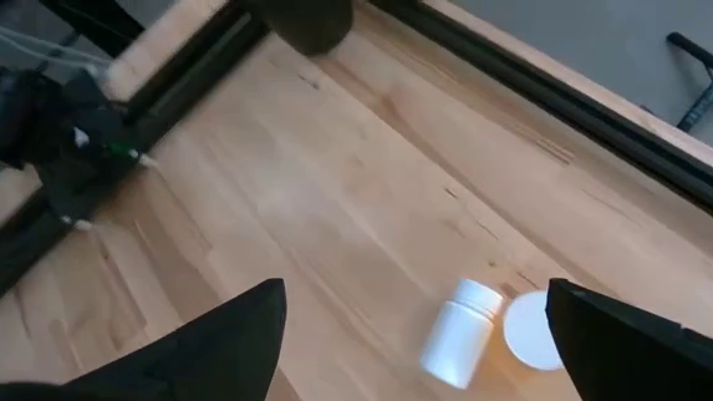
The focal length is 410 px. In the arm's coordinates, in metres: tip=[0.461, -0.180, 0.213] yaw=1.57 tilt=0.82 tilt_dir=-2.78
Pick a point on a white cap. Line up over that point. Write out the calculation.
White cap: pixel (534, 329)
Spot straight below the gripper: (504, 353)
Offset right in the picture ≈ 0.024 m
Offset up in the picture ≈ 0.009 m
Picture right, in the arm's axes = (cos(yaw), sin(yaw)) = (cos(1.57), sin(1.57)) = (0.001, 1.000)
Picture up, in the arm's axes = (-sin(yaw), cos(yaw)) = (-1.000, 0.001)
Move = offset right * picture right + offset up * picture up = 0.024 * (0.001, 1.000) + 0.009 * (-1.000, 0.001) = (-0.009, 0.024) m
Target = tip + move = (0.461, -0.180) + (-0.009, 0.024) = (0.452, -0.156) m
Distance to move = sqrt((-0.009)^2 + 0.024^2) = 0.026 m
Lined up before the move (within 0.02 m)? 0.026 >= 0.02, so no
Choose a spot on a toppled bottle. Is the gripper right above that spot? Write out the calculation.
Toppled bottle: pixel (462, 330)
Spot straight below the gripper: (504, 353)
Offset right in the picture ≈ -0.023 m
Offset up in the picture ≈ 0.013 m
Picture right, in the arm's axes = (cos(yaw), sin(yaw)) = (cos(1.57), sin(1.57)) = (0.001, 1.000)
Picture up, in the arm's axes = (-sin(yaw), cos(yaw)) = (-1.000, 0.001)
Move = offset right * picture right + offset up * picture up = -0.023 * (0.001, 1.000) + 0.013 * (-1.000, 0.001) = (-0.013, -0.023) m
Target = tip + move = (0.461, -0.180) + (-0.013, -0.023) = (0.448, -0.203) m
Distance to move = sqrt((-0.013)^2 + (-0.023)^2) = 0.026 m
Lined up (within 0.02 m)? 0.026 >= 0.02, so no
